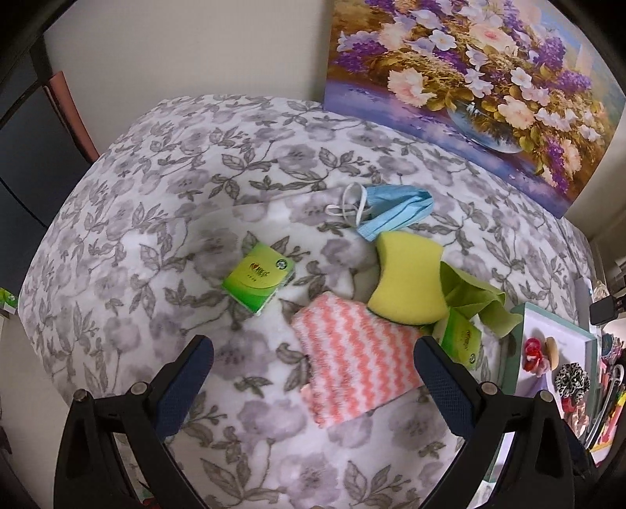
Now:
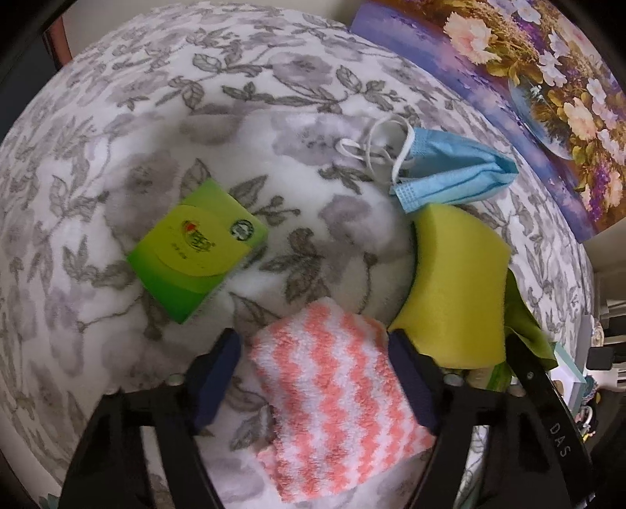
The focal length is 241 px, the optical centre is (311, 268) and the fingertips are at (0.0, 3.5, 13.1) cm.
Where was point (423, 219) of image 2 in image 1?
[379, 243]
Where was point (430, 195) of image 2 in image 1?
[379, 228]
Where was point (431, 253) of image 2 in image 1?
[385, 262]
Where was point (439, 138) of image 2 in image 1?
[381, 191]
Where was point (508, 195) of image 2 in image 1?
[456, 206]
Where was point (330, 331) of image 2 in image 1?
[330, 306]
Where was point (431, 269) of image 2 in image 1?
[385, 272]
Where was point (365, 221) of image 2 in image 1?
[347, 251]
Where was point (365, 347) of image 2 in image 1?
[351, 313]
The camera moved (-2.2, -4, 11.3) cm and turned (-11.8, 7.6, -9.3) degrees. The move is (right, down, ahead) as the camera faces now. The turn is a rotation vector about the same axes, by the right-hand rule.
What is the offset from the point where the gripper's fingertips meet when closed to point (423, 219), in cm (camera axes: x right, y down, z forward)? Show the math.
In image 1: (379, 243)
Lens distortion: too large to triangulate
Depth ≈ 13.4 cm
Right of the camera ≈ 6.8 cm
Down from the camera ≈ -3.0 cm
From the fingertips = (right, down, depth) - fingertips = (6.8, -3.0, 13.4) - (0.0, 3.5, 13.1) = (6.8, -6.5, 0.3) cm
If I closed now, would that point be between the fingertips? no
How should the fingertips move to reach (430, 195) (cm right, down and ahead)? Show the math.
In image 1: (379, 228)
Lens distortion: too large to triangulate
Depth ≈ 12.7 cm
Right of the camera ≈ 7.1 cm
Down from the camera ≈ -4.4 cm
From the fingertips = (right, down, depth) - fingertips = (7.1, -4.4, 12.7) - (0.0, 3.5, 13.1) = (7.1, -7.9, -0.4) cm
If I closed now, would that point be between the fingertips? no
